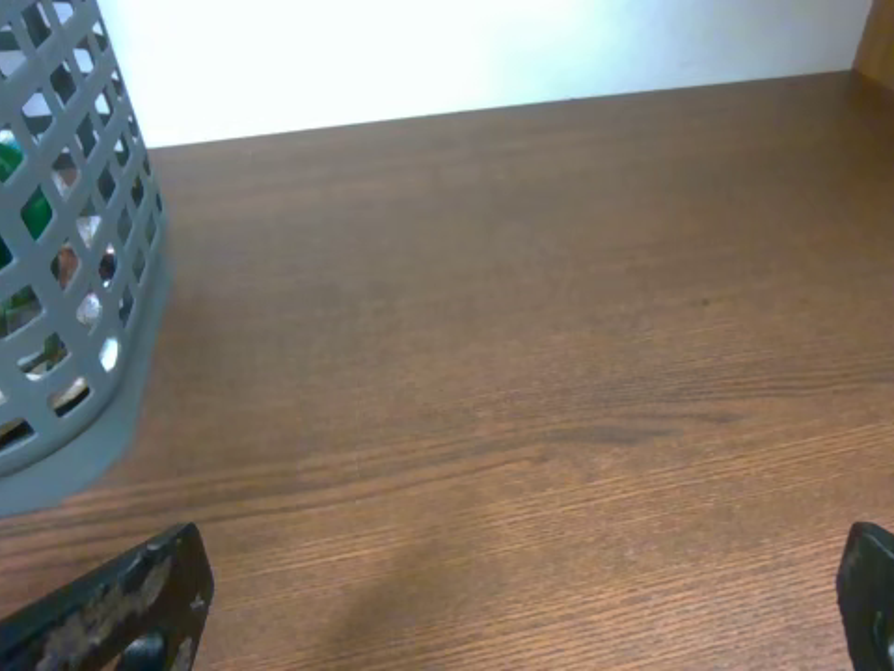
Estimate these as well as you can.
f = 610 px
**Question:** how far forward along the gripper's pointing direction is the dark grey slotted plastic basket at x=47, y=325 relative to the finger tips
**Answer:** 141 millimetres

**Question:** In the photo, does the dark grey slotted plastic basket at x=47, y=325 appear to the left of the hand? Return a boolean.
**Answer:** true

